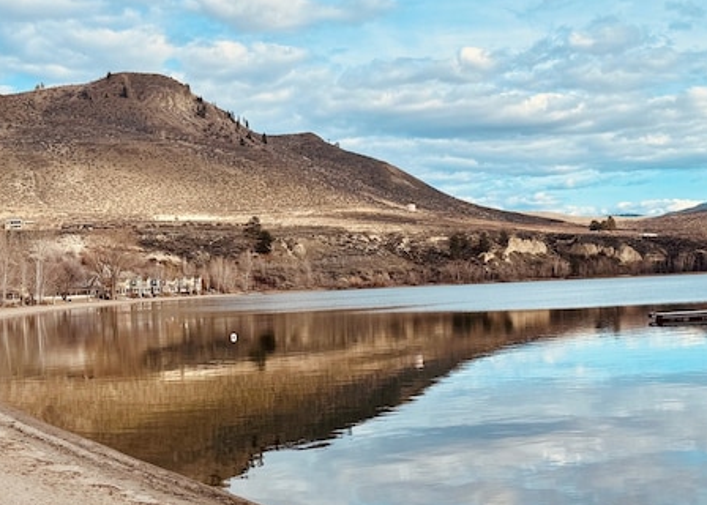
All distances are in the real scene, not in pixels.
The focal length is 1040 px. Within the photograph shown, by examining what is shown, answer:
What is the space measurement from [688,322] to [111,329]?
31000 millimetres

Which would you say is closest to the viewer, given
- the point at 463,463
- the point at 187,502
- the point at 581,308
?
the point at 187,502

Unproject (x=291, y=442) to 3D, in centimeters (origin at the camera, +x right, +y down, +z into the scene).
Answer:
(-120, 366, 2006)

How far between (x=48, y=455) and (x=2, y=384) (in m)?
14.8

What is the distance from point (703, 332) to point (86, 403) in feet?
97.8

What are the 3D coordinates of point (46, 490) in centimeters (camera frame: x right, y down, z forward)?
(-427, 331, 1457)

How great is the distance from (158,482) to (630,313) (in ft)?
162

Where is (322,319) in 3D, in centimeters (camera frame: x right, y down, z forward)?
(-182, 398, 6178)

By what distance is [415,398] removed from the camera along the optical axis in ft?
86.1

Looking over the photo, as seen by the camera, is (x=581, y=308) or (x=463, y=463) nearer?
(x=463, y=463)

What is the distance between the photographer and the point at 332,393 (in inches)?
1078

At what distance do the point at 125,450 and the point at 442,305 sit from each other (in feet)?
192

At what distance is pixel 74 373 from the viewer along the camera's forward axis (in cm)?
3449

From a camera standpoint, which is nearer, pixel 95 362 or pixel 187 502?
pixel 187 502

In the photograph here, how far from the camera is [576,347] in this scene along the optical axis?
39.4 meters

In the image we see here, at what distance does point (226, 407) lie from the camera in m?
25.1

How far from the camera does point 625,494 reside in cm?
1487

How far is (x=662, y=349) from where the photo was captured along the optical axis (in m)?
38.2

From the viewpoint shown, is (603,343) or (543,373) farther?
(603,343)

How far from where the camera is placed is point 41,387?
30734 mm

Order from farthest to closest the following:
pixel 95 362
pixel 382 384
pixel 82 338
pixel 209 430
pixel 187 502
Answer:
pixel 82 338, pixel 95 362, pixel 382 384, pixel 209 430, pixel 187 502

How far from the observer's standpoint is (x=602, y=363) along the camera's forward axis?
110 feet

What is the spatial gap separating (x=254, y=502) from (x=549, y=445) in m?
6.38
